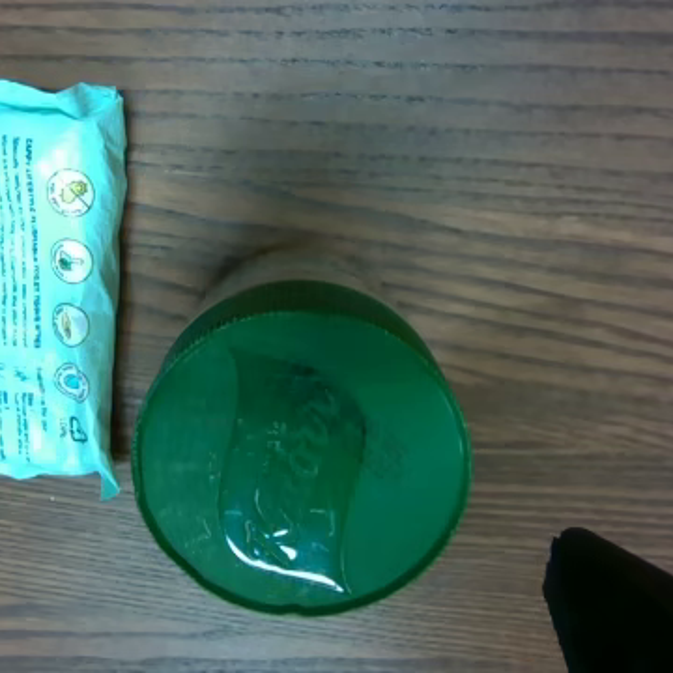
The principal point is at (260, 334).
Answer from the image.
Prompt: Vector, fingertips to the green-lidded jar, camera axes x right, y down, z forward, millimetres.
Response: 7, -16, 10

